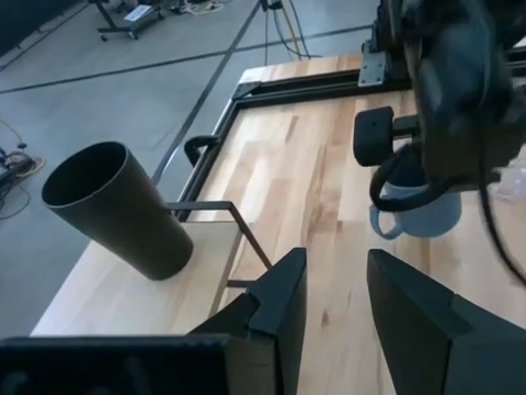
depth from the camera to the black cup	26.6 cm
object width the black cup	6.8 cm
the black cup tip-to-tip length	14.0 cm
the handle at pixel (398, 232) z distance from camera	42.6 cm
